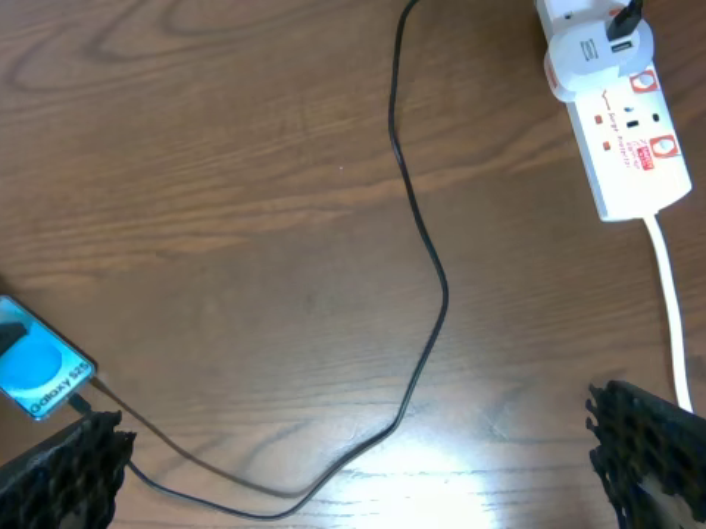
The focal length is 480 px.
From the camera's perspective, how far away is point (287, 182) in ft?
1.508

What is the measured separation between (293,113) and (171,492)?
397 mm

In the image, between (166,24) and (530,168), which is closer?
(530,168)

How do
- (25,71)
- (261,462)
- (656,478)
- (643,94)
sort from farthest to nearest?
(25,71)
(261,462)
(643,94)
(656,478)

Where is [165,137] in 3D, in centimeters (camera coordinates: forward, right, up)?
(48.8, -19.5, 13.2)

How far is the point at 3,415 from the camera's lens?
519mm

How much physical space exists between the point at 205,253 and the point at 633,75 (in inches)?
16.02

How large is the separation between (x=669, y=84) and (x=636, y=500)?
1.387 feet

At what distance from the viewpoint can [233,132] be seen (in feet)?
1.552

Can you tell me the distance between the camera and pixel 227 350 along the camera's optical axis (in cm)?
46.6

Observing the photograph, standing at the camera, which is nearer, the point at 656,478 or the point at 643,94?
the point at 656,478

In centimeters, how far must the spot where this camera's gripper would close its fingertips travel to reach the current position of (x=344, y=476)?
37.9

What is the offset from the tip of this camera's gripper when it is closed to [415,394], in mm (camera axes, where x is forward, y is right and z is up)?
(333, 58, -82)

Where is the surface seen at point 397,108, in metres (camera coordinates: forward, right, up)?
(0.440, 0.041, 0.144)

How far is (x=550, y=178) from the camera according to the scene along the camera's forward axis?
411 millimetres

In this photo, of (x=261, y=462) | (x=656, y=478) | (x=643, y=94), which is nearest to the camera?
(x=656, y=478)

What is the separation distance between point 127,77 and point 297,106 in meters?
0.198

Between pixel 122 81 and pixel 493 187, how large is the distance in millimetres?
400

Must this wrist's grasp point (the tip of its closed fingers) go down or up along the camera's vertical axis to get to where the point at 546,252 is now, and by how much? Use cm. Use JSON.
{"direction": "up", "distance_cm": 4.5}

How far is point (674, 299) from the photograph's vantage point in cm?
38.1

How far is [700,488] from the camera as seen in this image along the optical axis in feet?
0.223

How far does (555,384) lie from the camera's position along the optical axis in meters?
0.404

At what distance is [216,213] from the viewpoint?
0.473 m

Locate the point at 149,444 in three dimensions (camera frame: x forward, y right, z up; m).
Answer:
(0.480, -0.208, -0.184)

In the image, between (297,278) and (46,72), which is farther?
(46,72)

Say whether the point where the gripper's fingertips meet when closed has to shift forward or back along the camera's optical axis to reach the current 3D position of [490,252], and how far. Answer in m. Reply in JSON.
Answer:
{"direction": "forward", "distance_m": 0.324}

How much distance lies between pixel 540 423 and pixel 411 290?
0.156 metres
